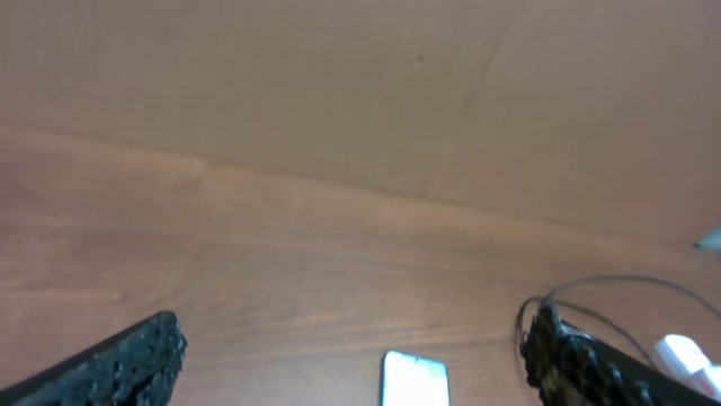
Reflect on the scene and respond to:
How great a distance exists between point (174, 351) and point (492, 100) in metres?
0.556

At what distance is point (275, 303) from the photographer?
429 mm

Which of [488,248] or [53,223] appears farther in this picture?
[488,248]

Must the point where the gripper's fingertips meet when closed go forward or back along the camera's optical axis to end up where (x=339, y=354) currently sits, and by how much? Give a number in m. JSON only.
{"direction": "forward", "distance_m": 0.310}

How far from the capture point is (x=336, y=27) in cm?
46.9

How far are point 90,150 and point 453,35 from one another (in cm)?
53.7

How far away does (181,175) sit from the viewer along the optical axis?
53.8 centimetres

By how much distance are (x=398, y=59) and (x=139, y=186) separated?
398mm

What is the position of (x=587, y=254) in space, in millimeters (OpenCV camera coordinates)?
(421, 94, 678)

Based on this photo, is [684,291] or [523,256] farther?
[684,291]

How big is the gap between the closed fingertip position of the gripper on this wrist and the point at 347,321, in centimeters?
35.9

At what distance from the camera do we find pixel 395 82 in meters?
0.524

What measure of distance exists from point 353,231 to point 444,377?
23.3 centimetres

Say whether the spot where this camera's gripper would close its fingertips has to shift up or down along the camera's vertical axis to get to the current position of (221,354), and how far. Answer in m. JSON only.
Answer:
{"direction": "down", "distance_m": 0.120}

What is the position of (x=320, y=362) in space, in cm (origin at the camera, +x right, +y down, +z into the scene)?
(-4.4, 17.1, 39.3)

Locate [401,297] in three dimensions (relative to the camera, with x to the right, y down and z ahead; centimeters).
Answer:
(5.3, 12.4, 48.7)

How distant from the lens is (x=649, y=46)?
0.507 m

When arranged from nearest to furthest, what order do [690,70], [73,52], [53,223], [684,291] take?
[53,223]
[73,52]
[690,70]
[684,291]

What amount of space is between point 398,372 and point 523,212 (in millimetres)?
448

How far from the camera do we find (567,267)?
630 millimetres

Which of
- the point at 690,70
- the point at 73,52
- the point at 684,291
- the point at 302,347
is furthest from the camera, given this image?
the point at 684,291

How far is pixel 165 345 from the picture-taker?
88 millimetres

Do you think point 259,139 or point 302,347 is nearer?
point 302,347

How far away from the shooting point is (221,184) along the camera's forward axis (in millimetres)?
547

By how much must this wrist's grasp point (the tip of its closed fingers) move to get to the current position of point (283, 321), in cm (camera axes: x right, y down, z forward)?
(-8.8, 10.0, 32.0)

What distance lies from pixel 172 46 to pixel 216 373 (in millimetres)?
400

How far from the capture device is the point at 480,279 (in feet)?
1.814
